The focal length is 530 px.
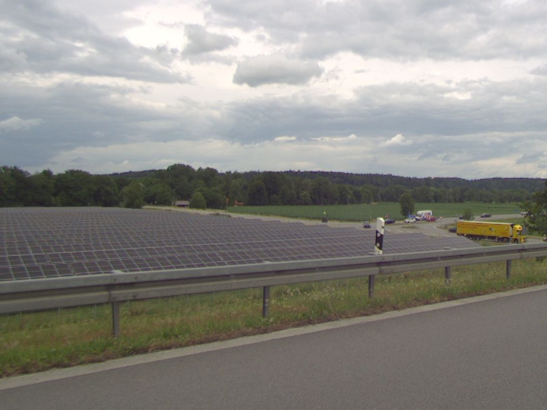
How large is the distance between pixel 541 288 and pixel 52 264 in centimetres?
5127

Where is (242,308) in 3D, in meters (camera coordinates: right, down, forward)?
(-2.55, 8.67, 47.43)

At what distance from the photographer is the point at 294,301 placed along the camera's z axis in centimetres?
5048

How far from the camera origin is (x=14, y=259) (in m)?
60.0

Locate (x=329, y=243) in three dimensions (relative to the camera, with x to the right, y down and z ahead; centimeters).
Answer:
(763, 496, 7126)

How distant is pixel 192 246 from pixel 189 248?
696 mm

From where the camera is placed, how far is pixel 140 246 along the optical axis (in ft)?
247

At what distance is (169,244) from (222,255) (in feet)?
59.9

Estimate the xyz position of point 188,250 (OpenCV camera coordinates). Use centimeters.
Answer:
(-1024, 547, 6914)

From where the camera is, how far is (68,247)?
7195 centimetres

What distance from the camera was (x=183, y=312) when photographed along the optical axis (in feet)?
153

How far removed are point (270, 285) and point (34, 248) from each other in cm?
6861

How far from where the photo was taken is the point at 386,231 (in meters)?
8.26

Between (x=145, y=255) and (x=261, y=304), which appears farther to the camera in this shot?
(x=145, y=255)

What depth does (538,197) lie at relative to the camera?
1026 inches

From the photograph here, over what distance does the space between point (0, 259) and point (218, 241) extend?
2963 centimetres

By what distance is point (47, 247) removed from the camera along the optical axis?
231ft

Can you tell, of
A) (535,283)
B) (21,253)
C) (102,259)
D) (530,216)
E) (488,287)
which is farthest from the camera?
(21,253)

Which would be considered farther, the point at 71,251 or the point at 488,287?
the point at 71,251

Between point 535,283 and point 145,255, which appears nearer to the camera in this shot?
point 535,283

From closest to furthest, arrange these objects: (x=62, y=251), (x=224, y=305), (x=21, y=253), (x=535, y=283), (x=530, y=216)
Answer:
(x=535, y=283) < (x=530, y=216) < (x=224, y=305) < (x=62, y=251) < (x=21, y=253)

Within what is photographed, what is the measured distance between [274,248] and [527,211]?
42.4 m

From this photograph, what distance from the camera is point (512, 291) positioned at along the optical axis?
8701mm
